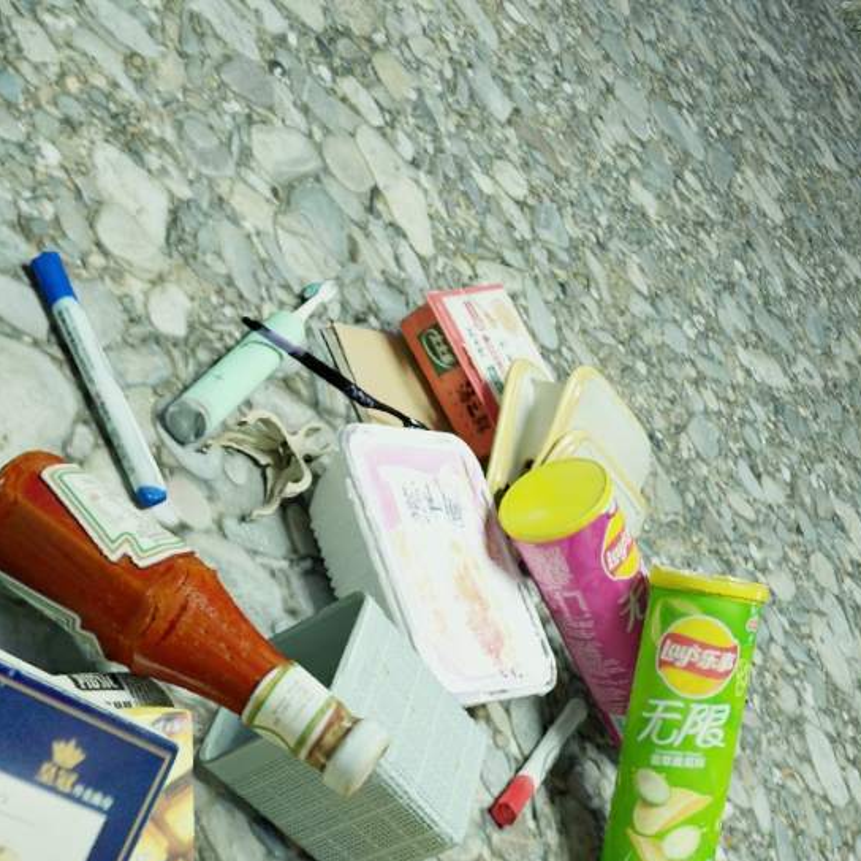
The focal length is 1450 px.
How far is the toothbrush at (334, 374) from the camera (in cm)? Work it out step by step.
Opposite edges: (241, 317), (423, 429)
Actual size across the line of sight: about 13.2 cm
Size in pixels = sqrt((423 - 241)^2 + (429 - 317)^2) = 214 px
Depth = focal length * actual size / size in pixels = 1450 * 13.2 / 214 = 89.4 cm
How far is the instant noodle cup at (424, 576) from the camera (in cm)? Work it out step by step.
Opposite edges: (360, 422), (473, 707)
Actual size across the line of sight: about 18.0 cm
Size in pixels = sqrt((473 - 360)^2 + (707 - 422)^2) = 307 px
Depth = focal length * actual size / size in pixels = 1450 * 18.0 / 307 = 85.0 cm
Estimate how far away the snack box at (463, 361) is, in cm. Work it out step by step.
Opposite edges: (408, 315), (487, 459)
Actual size across the line of sight: about 11.5 cm
Size in pixels = sqrt((487 - 408)^2 + (459 - 315)^2) = 164 px
Depth = focal length * actual size / size in pixels = 1450 * 11.5 / 164 = 101.7 cm
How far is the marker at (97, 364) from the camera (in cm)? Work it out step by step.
Opposite edges: (41, 253), (155, 506)
Actual size across the line of sight: about 14.4 cm
Size in pixels = sqrt((155 - 41)^2 + (506 - 253)^2) = 277 px
Depth = focal length * actual size / size in pixels = 1450 * 14.4 / 277 = 75.4 cm
